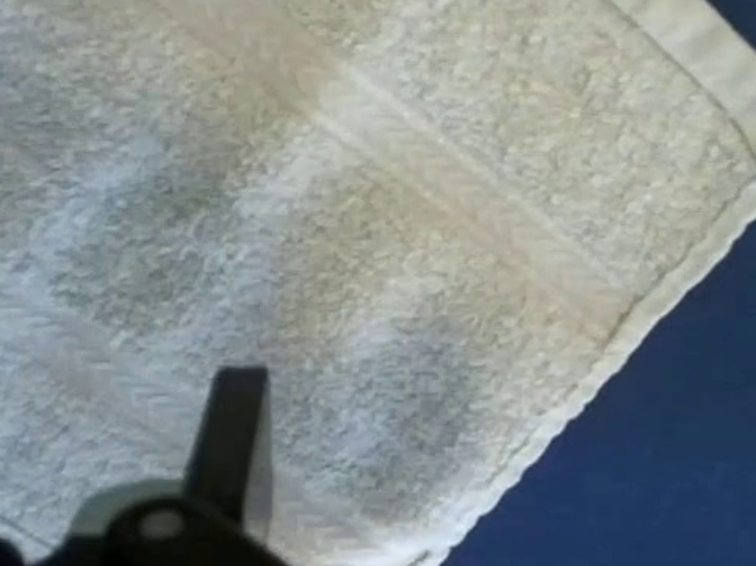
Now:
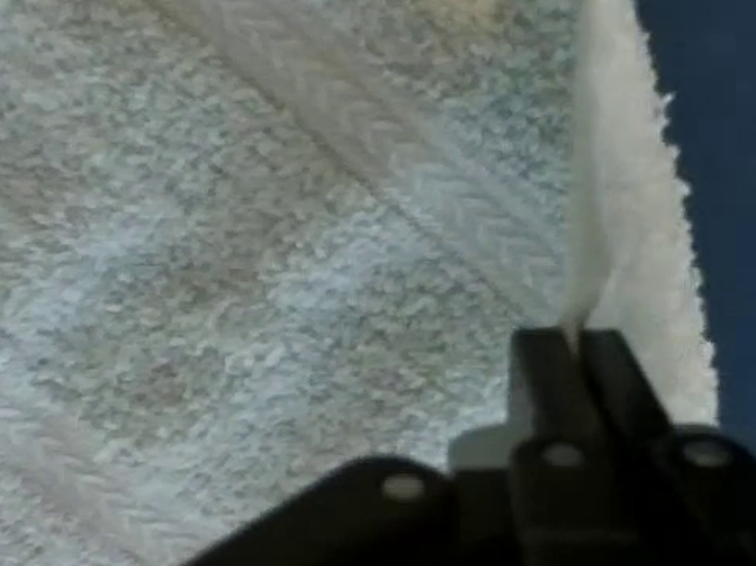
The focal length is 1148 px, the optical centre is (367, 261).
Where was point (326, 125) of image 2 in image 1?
[268, 72]
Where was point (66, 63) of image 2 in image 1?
[66, 39]
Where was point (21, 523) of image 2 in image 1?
[51, 406]
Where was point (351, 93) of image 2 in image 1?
[285, 45]
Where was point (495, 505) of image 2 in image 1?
on the gripper
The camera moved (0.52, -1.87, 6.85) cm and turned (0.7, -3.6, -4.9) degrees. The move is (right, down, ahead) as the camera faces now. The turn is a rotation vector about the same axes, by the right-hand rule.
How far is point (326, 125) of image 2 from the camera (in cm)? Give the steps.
Match in image 1: (268, 72)
Lens distortion: small
With the camera's turn undone = (268, 72) rotated by (-0.7, 3.6, 4.9) degrees = (356, 82)
Disparity in y = 82 - 125 = -43 px
Pixels from centre = 82 - 261 = -179 px
Depth = (focal length · move down - pixels from centre · move ahead) / disparity = (1148 · (-1.87) - (-179) · 6.85) / (-43) = (-2146.76 - (-1226.15)) / (-43) = -920.61 / (-43) = 21.4 cm
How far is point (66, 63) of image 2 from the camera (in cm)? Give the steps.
Match in image 1: (66, 39)
Lens distortion: small
With the camera's turn undone = (66, 39) rotated by (-0.7, 3.6, 4.9) degrees = (161, 35)
Disparity in x = 161 - 66 = 95 px
Pixels from centre = 161 - 367 = -206 px
Depth = (focal length · move right - pixels from centre · move ahead) / disparity = (1148 · 0.52 - (-206) · 6.85) / 95 = (596.96 - (-1411.1)) / 95 = 2008.06 / 95 = 21.1 cm
